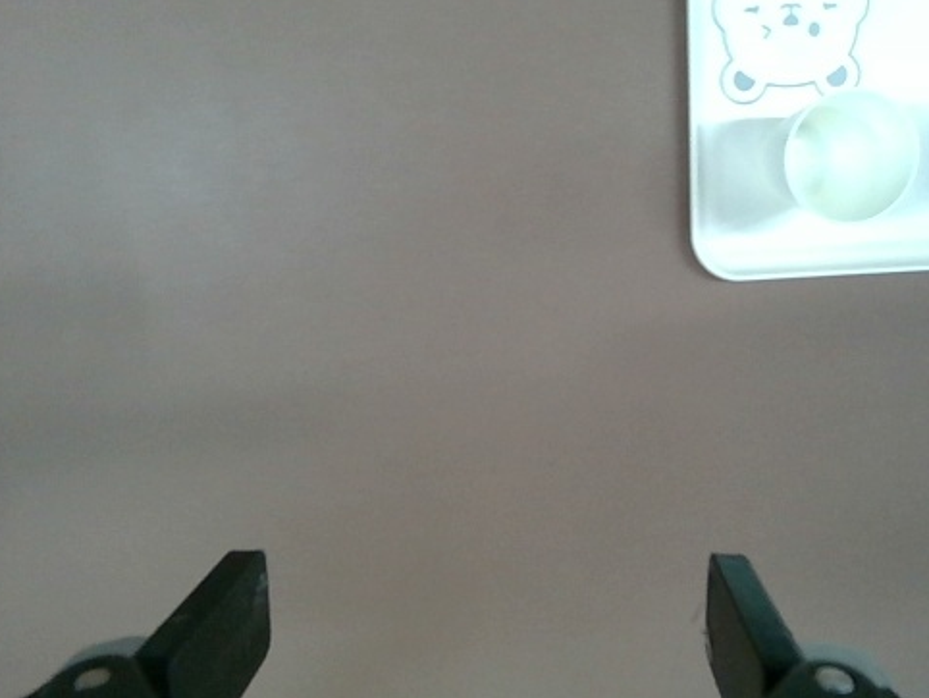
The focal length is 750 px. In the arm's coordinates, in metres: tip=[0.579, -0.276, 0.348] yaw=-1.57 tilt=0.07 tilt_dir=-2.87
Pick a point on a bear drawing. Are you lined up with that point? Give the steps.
Bear drawing: pixel (787, 18)
Spot straight below the gripper: (509, 321)
Offset right in the picture ~ 0.186 m
Offset up in the picture ~ 0.198 m
Picture right, in the arm's axes = (cos(yaw), sin(yaw)) = (cos(-1.57), sin(-1.57)) = (0.001, -1.000)
Picture up, in the arm's axes = (-sin(yaw), cos(yaw)) = (1.000, 0.001)
Move = offset right * picture right + offset up * picture up = 0.186 * (0.001, -1.000) + 0.198 * (1.000, 0.001) = (0.198, -0.186) m
Target = tip + move = (0.579, -0.276) + (0.198, -0.186) = (0.777, -0.462) m
Distance to move = sqrt(0.198**2 + (-0.186)**2) = 0.272 m
Lined up (within 0.02 m)? 0.272 >= 0.02, so no
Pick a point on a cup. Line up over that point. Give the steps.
Cup: pixel (850, 147)
Spot straight below the gripper: (509, 321)
Offset right in the picture ~ 0.232 m
Offset up in the picture ~ 0.114 m
Picture right, in the arm's axes = (cos(yaw), sin(yaw)) = (cos(-1.57), sin(-1.57)) = (0.001, -1.000)
Picture up, in the arm's axes = (-sin(yaw), cos(yaw)) = (1.000, 0.001)
Move = offset right * picture right + offset up * picture up = 0.232 * (0.001, -1.000) + 0.114 * (1.000, 0.001) = (0.114, -0.232) m
Target = tip + move = (0.579, -0.276) + (0.114, -0.232) = (0.693, -0.508) m
Distance to move = sqrt(0.114**2 + (-0.232)**2) = 0.258 m
Lined up to begin with (within 0.02 m)? 0.258 >= 0.02, so no
